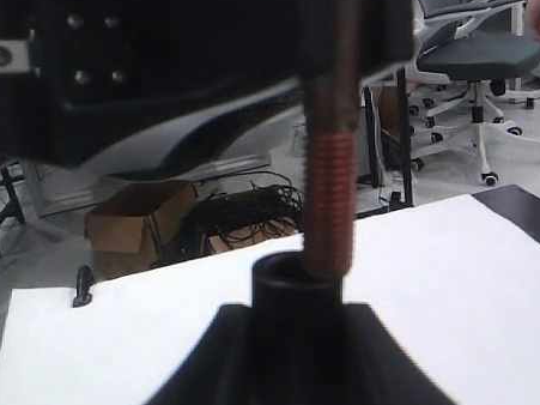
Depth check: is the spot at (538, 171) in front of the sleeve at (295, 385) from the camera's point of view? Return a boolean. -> false
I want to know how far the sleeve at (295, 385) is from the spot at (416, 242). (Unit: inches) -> My estimate is 24.3 in.
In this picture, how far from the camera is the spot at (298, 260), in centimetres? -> 11.3 cm.
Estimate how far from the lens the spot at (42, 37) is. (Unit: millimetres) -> 125 mm or so.
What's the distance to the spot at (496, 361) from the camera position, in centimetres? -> 50.0 cm, roughly.
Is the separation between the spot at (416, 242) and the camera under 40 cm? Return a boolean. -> false
